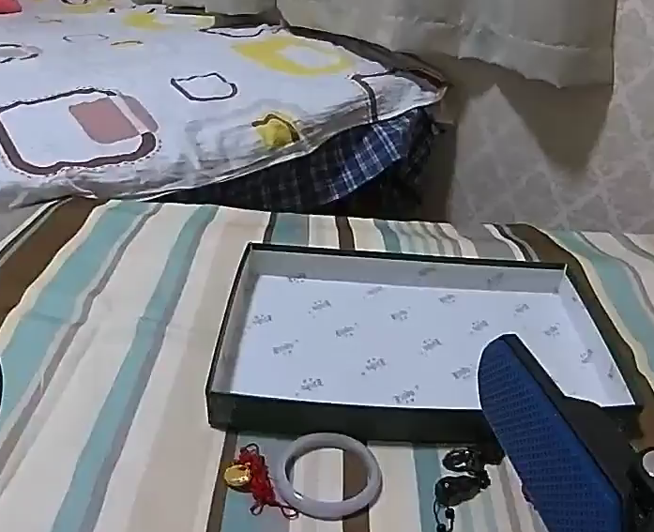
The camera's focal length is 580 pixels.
Guess how far pixel (349, 271) is from the lens. Tell me briefly. Around 57.3 centimeters.
Guess how far pixel (60, 72) is from the lens. Tell me briefly. Around 101.0 centimeters.
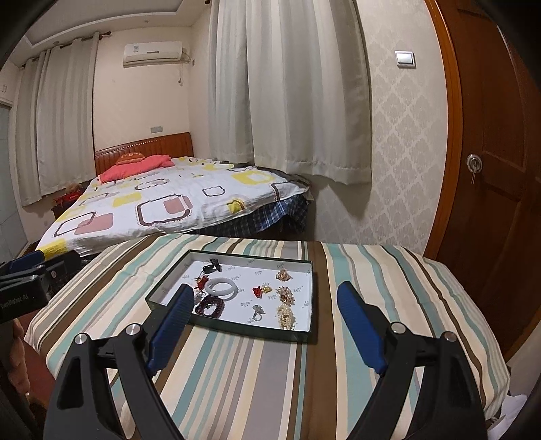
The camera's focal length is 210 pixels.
Guess how far pixel (208, 156) is from the lens. Tell me briefly. Around 239.9 centimeters.
Guess how far pixel (304, 136) is from the lens. Tell me briefly. Around 99.6 centimeters.
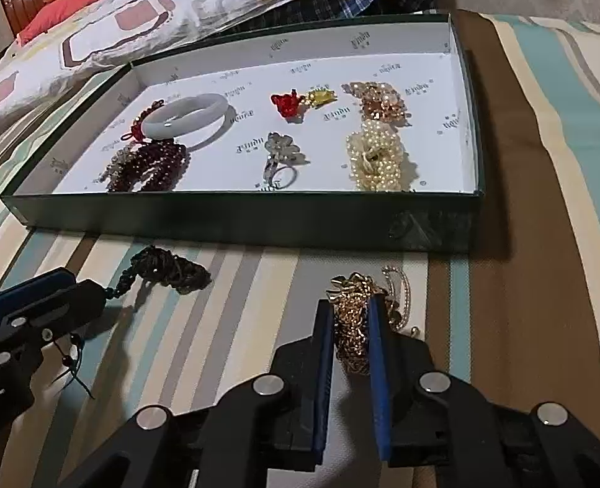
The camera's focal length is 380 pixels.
Guess how far pixel (589, 18) is from the lens. Tell me briefly. Around 50.7 centimeters.
Guess how far pixel (515, 430) is from the lens. Tell me briefly. Around 6.3 centimeters.
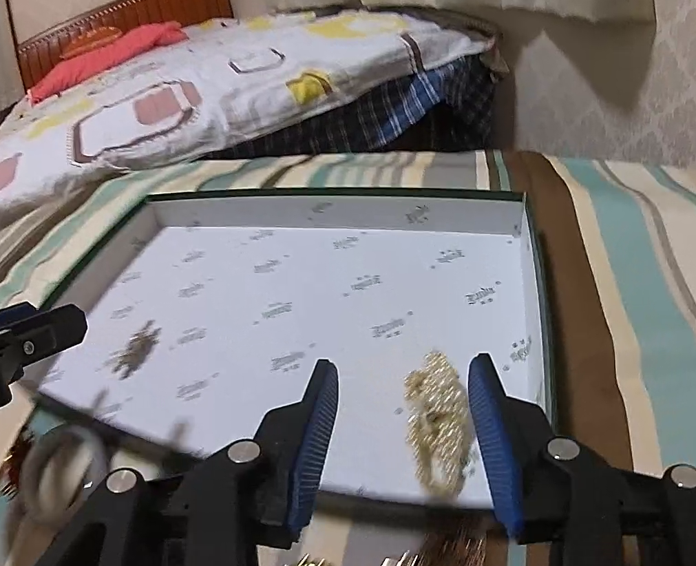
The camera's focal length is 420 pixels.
Guess how far pixel (255, 414) is from the lens. Tell me briefly. Around 21.0 centimeters.
Guess how far pixel (203, 444) is from the lens. Tell me briefly. Around 19.9 centimeters.
